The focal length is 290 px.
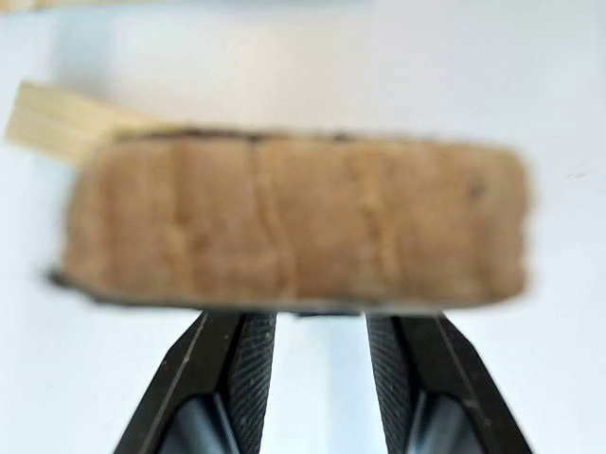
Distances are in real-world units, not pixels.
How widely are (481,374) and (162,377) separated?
6.5 centimetres

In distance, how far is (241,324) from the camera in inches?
2.56

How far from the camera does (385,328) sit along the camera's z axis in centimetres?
7.0

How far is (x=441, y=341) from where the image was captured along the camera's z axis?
0.063m

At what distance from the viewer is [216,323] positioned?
6.5 cm

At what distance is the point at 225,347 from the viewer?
0.061 m

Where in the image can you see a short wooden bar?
[294,228]

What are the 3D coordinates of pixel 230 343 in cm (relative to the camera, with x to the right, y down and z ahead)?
(-1.7, 2.1, 6.1)

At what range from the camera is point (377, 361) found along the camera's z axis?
79mm

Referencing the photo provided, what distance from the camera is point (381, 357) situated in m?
0.075

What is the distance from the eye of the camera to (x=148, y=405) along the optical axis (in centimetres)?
5.6

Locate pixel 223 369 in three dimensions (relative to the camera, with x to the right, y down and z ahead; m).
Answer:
(-0.017, 0.025, 0.057)
